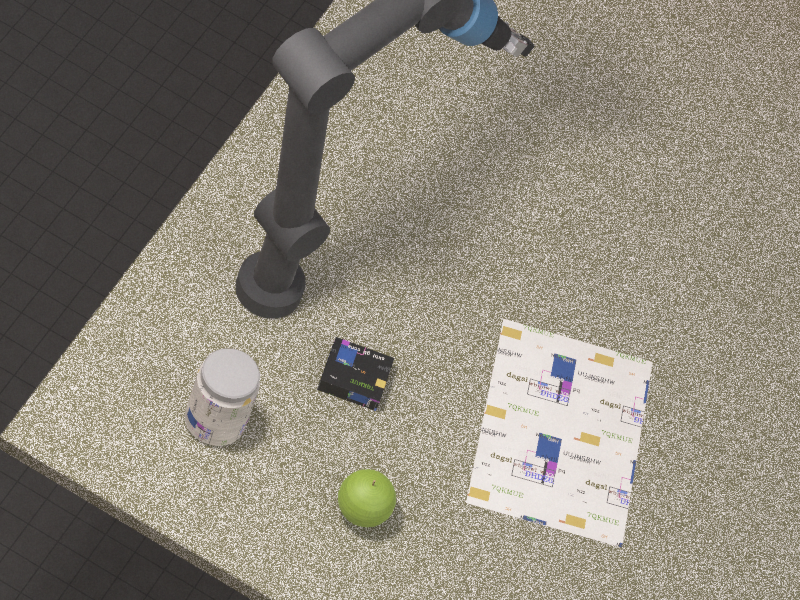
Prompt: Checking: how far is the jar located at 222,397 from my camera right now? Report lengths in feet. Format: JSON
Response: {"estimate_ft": 12.2}

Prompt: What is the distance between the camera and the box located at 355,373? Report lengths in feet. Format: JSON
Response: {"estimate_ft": 12.8}

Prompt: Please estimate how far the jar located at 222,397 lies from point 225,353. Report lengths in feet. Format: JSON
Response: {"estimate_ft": 0.2}

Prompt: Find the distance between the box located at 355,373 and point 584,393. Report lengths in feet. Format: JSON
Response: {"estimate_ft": 1.0}

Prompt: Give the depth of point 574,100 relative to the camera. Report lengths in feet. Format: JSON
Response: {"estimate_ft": 14.0}

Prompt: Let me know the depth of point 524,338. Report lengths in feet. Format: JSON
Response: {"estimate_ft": 13.2}

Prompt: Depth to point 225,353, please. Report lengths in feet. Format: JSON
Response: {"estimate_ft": 12.3}

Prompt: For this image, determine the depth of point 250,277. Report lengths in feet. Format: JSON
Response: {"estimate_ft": 12.9}

